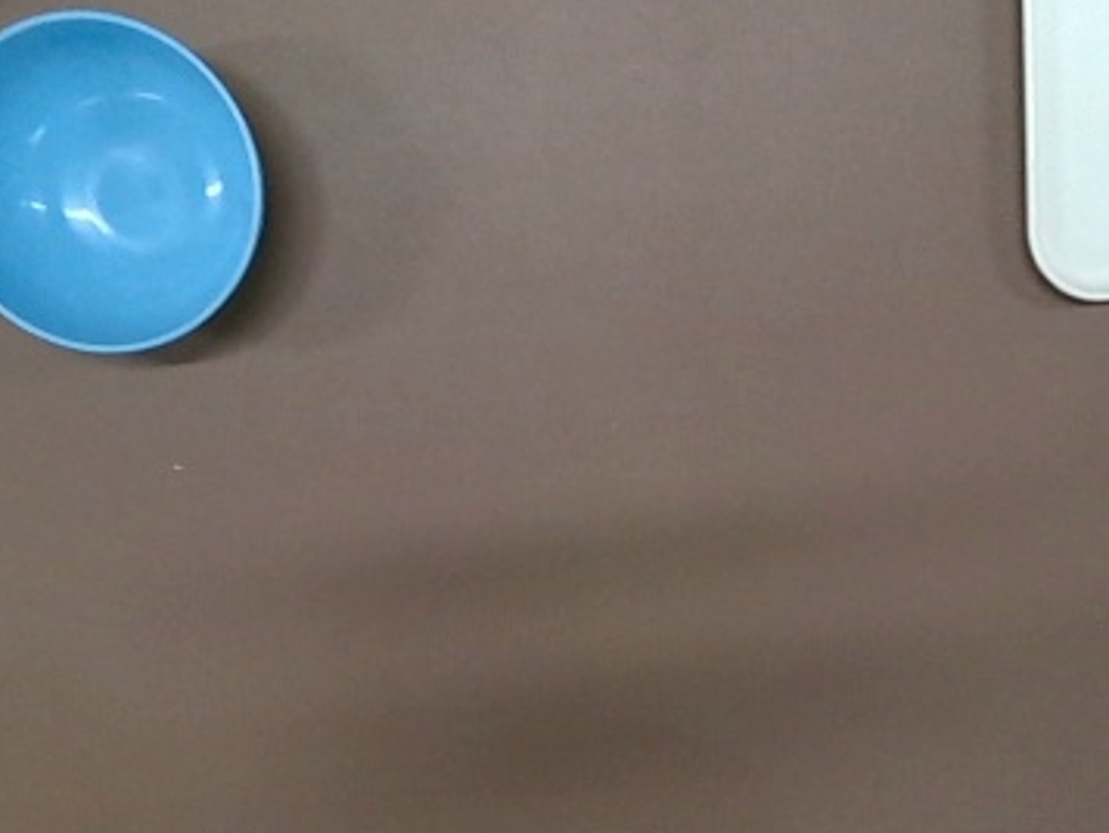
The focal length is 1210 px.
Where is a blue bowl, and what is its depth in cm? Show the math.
Position in the image: (97, 188)
Edges: (96, 13), (96, 349)
Apparent size = 349 - 13 = 336 px
True size ≈ 13.5 cm
Depth = focal length · true size / apparent size = 1210 · 13.5 / 336 = 48.6 cm
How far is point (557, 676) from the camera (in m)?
0.588
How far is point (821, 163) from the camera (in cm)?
53.9
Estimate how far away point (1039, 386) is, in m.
0.562
